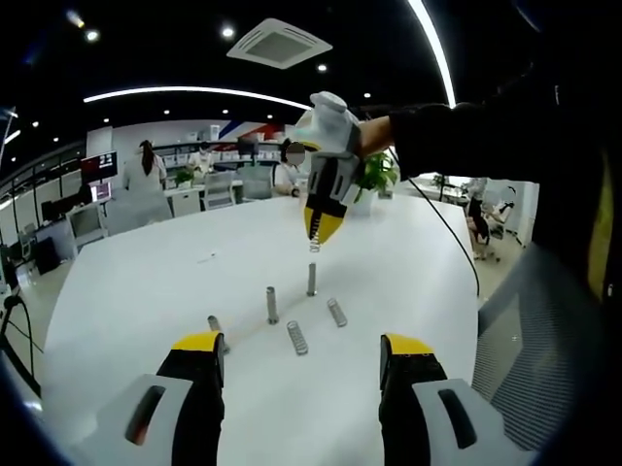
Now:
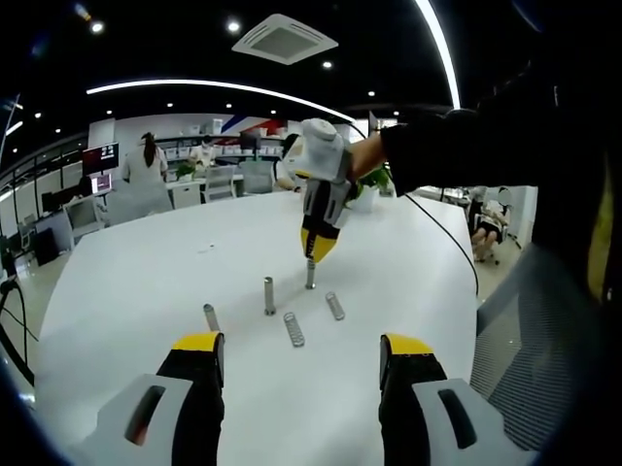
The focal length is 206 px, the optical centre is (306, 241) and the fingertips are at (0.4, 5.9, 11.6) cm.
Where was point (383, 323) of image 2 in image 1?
[385, 326]
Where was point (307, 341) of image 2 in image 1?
[310, 349]
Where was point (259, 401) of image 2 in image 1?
[263, 408]
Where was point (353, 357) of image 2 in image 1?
[355, 363]
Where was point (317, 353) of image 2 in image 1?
[319, 360]
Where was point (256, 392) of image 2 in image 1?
[260, 400]
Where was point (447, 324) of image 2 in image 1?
[448, 327]
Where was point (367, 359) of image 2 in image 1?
[369, 363]
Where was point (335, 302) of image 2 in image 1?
[337, 308]
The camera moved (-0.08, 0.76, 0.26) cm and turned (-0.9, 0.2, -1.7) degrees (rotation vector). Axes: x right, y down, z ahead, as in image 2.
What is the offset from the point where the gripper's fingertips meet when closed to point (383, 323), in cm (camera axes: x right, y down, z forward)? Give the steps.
In image 1: (385, 326)
Lens distortion: too large to triangulate
Depth ≈ 26.1 cm
Right of the camera ≈ 11.0 cm
Down from the camera ≈ 11.6 cm
From the fingertips = (right, down, depth) - fingertips = (11.0, 11.6, 26.1) - (0.4, 5.9, 11.6) = (10.6, 5.7, 14.5) cm
Between the fingers? no
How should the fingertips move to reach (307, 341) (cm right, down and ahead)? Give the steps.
In image 1: (310, 349)
Lens distortion: small
Corrected for the turn = (310, 349) rotated by (0.9, -0.2, 1.7) degrees = (306, 345)
Shift in y = 345 - 341 = 4 px, too small to triangulate
Depth ≈ 23.4 cm
Right of the camera ≈ 0.1 cm
Down from the camera ≈ 12.3 cm
From the fingertips = (right, down, depth) - fingertips = (0.1, 12.3, 23.4) - (0.4, 5.9, 11.6) = (-0.3, 6.4, 11.8) cm
Between the fingers? no
